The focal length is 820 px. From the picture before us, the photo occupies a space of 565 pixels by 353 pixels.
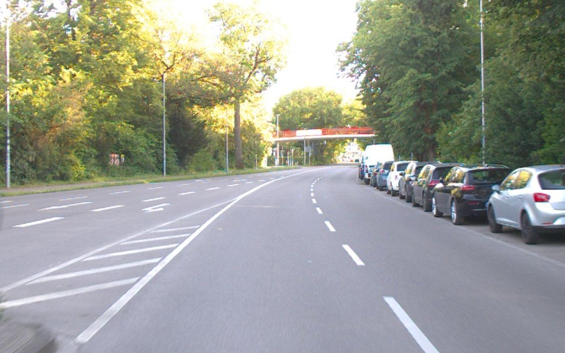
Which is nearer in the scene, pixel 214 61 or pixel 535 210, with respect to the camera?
pixel 535 210

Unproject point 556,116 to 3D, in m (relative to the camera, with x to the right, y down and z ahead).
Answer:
(8.80, -1.84, 26.25)

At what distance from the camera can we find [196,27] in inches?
2855

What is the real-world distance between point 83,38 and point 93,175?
893cm

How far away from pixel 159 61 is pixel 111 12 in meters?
10.00

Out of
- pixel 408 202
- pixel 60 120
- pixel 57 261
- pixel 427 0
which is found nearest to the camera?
pixel 57 261

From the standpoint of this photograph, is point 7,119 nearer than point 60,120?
Yes

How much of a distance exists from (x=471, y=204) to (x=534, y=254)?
5.78 m

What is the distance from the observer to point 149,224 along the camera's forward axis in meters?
19.9

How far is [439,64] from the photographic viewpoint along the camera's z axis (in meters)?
57.9

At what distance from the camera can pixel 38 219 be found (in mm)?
21451

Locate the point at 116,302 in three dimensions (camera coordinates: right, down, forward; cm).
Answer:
(-186, 135, 924)

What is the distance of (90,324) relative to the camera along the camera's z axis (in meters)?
7.96

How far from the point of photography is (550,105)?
2731 cm

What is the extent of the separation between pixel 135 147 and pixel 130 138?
8399mm

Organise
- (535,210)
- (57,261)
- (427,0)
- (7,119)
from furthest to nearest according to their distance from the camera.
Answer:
(7,119)
(427,0)
(535,210)
(57,261)

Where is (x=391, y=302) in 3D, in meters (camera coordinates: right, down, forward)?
(1.24, 1.37, 9.37)

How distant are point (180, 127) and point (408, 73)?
29331mm

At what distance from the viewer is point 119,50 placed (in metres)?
58.7

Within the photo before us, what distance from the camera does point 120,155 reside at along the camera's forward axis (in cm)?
6290

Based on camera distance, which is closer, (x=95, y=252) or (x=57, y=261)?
(x=57, y=261)

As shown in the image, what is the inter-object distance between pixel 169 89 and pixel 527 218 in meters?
57.1

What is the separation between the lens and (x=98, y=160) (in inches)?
2272
